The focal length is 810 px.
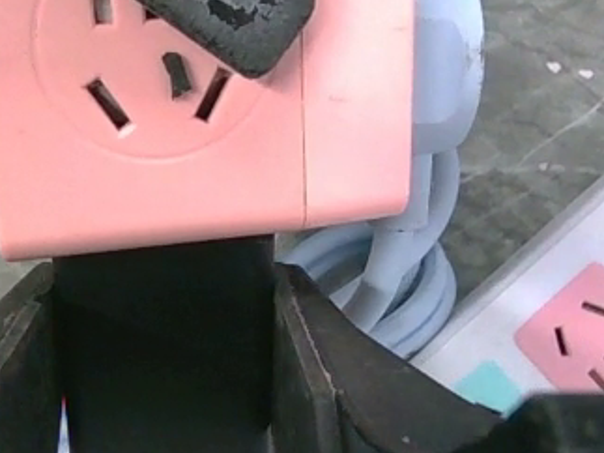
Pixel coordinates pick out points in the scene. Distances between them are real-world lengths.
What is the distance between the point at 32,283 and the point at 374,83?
0.205ft

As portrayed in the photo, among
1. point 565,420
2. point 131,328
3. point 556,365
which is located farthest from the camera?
point 556,365

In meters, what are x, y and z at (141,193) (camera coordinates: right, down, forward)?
(-0.021, -0.004, 0.106)

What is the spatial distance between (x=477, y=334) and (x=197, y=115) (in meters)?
0.143

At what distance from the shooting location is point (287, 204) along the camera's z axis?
110 mm

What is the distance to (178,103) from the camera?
0.338ft

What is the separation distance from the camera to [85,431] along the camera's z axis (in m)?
0.132

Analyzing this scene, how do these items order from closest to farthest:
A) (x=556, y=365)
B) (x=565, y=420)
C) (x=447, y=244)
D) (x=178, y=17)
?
(x=565, y=420) < (x=178, y=17) < (x=556, y=365) < (x=447, y=244)

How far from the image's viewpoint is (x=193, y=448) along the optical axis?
13.7 centimetres

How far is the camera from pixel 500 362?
22.5cm

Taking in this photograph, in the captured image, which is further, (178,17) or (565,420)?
(178,17)

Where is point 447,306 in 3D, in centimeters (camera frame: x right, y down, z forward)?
(4.0, 2.2, 23.4)

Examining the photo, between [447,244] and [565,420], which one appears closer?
[565,420]

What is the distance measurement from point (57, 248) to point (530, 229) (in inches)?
7.49

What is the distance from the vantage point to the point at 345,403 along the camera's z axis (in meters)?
0.085

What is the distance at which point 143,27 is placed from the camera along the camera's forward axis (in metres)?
0.099

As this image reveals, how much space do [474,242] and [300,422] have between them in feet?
0.579

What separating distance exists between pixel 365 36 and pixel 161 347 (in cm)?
5.8

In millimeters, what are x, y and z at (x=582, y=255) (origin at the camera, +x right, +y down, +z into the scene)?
(76, 8, 235)

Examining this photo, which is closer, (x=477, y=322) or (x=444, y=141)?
(x=444, y=141)

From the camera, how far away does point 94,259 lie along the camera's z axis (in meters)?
0.121

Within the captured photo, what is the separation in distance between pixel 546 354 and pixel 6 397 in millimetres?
169

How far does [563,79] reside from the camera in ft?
0.919
